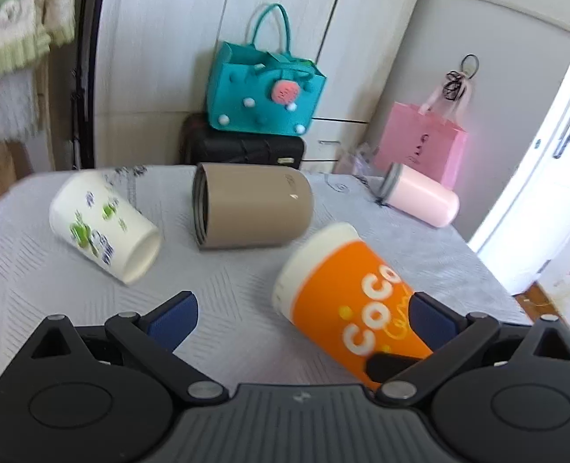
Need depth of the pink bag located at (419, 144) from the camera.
About 99.6 cm.
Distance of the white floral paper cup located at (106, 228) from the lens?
About 22.0 cm.
